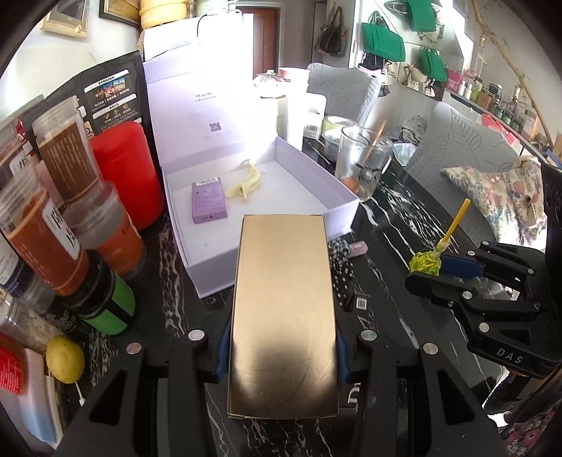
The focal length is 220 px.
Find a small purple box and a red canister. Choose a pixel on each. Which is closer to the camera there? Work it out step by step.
Small purple box: pixel (207, 203), depth ≈ 30.0 cm
Red canister: pixel (126, 172), depth ≈ 21.5 cm
Depths: 21.5 < 30.0
Answer: red canister
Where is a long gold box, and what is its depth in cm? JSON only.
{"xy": [281, 302], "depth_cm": 8.9}
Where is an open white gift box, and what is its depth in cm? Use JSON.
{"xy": [302, 165], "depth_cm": 34.4}
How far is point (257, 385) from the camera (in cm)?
7.0
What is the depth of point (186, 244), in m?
0.27
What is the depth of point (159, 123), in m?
0.30
